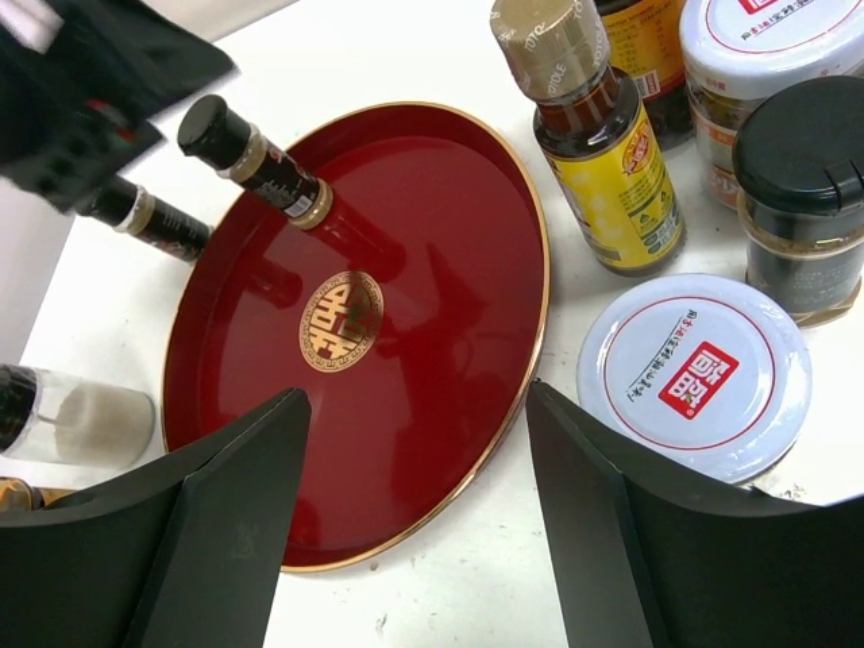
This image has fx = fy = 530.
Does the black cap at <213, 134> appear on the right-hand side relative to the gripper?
No
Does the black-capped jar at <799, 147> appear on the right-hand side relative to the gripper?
Yes
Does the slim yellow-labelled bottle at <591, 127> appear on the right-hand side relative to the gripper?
Yes
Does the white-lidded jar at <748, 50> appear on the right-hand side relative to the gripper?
Yes
